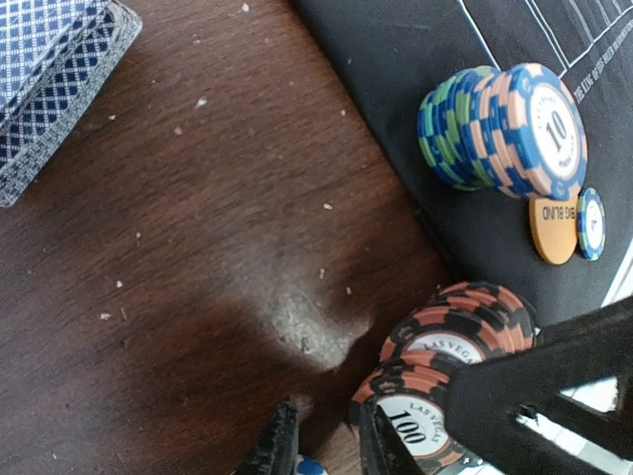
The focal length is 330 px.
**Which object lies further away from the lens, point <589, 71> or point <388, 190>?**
Point <589, 71> sits farther back.

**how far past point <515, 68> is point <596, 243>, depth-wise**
by 3 inches

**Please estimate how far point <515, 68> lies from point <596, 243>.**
Roughly 5 inches.

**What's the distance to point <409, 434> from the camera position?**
It's 3 inches away.

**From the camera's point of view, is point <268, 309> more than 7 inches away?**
Nope

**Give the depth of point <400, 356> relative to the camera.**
4 inches from the camera.

